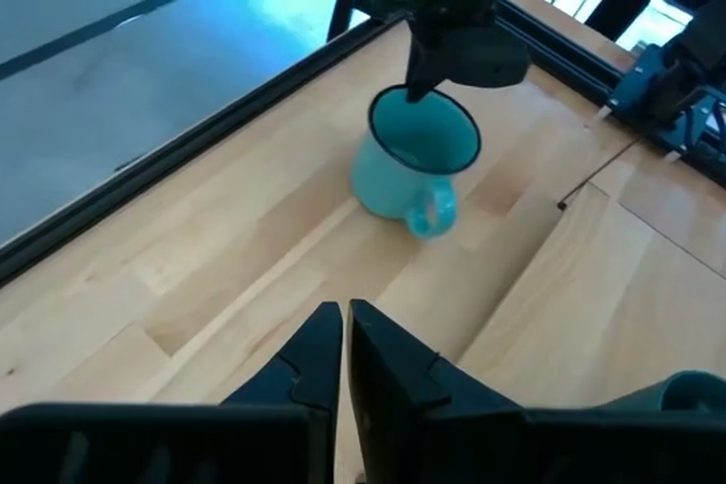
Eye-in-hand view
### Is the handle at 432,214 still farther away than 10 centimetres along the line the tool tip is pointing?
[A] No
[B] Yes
B

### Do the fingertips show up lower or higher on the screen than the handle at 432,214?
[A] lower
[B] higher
A

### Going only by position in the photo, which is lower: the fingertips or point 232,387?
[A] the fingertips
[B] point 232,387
B

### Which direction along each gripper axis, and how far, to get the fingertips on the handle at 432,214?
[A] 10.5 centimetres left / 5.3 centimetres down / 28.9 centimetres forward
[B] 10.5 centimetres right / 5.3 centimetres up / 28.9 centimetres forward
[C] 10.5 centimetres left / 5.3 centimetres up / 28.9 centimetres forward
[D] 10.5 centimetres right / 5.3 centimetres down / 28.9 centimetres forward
D

